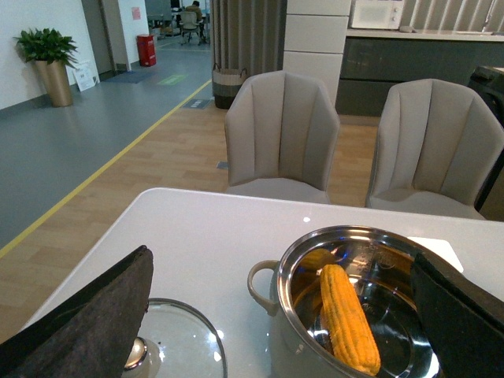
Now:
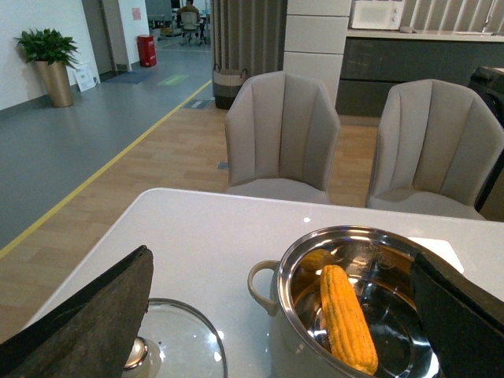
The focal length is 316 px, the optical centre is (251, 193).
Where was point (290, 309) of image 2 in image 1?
[289, 309]
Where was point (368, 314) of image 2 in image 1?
[368, 314]
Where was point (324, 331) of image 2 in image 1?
[325, 332]
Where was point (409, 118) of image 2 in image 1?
[409, 118]
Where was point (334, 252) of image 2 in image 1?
[334, 252]
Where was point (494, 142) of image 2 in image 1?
[494, 142]
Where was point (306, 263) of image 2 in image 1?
[306, 262]
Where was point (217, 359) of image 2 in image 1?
[217, 359]
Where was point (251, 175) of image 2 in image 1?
[251, 174]
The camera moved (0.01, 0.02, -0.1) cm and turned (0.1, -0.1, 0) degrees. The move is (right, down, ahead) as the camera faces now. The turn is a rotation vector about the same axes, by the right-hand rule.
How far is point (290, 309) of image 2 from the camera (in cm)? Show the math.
Same point in image 1: (289, 309)
Lens distortion: small
With the camera's turn undone = (289, 309) rotated by (-0.1, 0.1, 0) degrees = (290, 310)
Disparity in y = 310 − 309 = 1 px, too small to triangulate
Depth by eye ≈ 35.3 cm
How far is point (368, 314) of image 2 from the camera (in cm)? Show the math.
Same point in image 1: (368, 314)
Lens distortion: small
With the camera's turn undone = (368, 314) rotated by (-0.1, 0.1, 0) degrees = (369, 315)
Disparity in x = 369 − 368 = 1 px, too small to triangulate
Depth by eye ≈ 46.0 cm
